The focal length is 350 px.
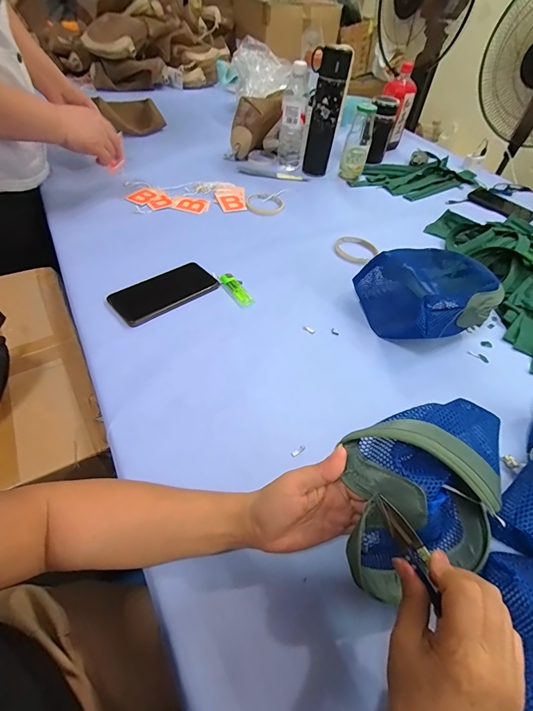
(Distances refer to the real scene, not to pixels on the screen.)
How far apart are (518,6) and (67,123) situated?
4.282ft

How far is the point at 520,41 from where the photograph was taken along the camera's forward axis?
108.0 centimetres

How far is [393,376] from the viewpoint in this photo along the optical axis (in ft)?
1.676

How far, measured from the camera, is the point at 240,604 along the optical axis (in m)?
0.315

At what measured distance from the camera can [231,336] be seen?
1.728 ft

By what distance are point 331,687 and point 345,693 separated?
0.011m

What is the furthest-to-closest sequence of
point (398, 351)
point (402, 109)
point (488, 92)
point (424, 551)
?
point (488, 92), point (402, 109), point (398, 351), point (424, 551)

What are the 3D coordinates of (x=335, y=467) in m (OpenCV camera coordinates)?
(0.054, 0.088, 0.275)

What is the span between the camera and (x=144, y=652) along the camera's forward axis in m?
0.376

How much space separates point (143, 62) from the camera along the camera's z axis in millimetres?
1222

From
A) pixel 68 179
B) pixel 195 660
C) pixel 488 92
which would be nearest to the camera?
pixel 195 660

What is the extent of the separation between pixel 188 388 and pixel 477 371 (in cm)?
43.1

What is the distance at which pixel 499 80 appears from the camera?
3.735ft

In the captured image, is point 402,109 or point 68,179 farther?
point 402,109

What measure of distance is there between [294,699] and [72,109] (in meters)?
0.891

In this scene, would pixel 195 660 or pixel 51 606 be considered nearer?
pixel 195 660

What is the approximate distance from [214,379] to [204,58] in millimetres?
1475

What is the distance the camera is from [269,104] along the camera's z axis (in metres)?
0.877

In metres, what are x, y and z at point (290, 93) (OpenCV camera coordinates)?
(0.060, -0.662, 0.884)

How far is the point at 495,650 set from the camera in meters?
0.211

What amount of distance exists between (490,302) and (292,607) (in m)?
0.470

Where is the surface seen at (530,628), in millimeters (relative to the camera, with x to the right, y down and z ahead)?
(218, 226, 288)
